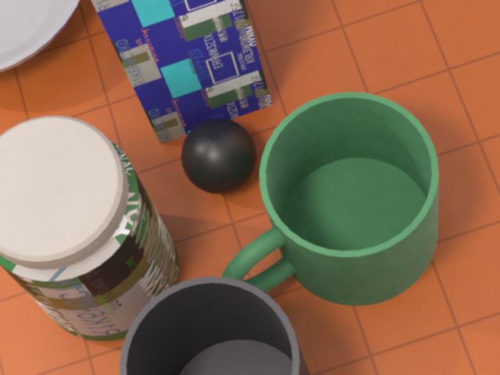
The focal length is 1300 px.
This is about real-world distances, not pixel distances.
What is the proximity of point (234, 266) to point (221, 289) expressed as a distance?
3.1cm

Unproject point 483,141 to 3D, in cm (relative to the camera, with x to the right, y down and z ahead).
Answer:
(12.3, -2.4, 68.7)

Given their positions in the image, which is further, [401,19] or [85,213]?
[401,19]

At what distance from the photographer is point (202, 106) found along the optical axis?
0.687 metres

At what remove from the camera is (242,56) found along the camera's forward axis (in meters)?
0.652

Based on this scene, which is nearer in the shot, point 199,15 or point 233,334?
point 199,15

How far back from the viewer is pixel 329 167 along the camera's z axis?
0.688 meters

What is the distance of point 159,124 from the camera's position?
0.690 meters

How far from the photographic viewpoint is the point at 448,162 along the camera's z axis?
2.246 ft

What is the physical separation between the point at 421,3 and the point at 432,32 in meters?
0.019

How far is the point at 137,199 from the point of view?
0.584 metres

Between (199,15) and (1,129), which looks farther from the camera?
(1,129)

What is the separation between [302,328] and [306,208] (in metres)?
0.064

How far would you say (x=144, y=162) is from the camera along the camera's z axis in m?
0.708

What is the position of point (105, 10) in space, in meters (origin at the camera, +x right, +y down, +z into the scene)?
(-0.064, -0.079, 0.578)

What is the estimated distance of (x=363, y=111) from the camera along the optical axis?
2.079ft

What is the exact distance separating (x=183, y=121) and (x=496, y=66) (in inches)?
6.74
